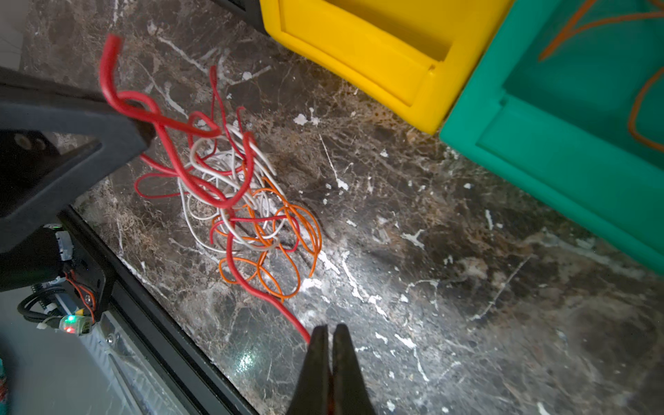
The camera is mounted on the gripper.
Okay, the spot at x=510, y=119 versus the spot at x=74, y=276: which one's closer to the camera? spot at x=510, y=119
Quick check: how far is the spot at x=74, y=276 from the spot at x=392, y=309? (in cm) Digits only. 37.8
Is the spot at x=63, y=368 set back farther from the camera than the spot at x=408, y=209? yes
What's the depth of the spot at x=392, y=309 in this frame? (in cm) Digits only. 15.2
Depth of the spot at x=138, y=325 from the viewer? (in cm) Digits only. 25.4
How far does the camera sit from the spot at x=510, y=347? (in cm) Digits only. 12.8
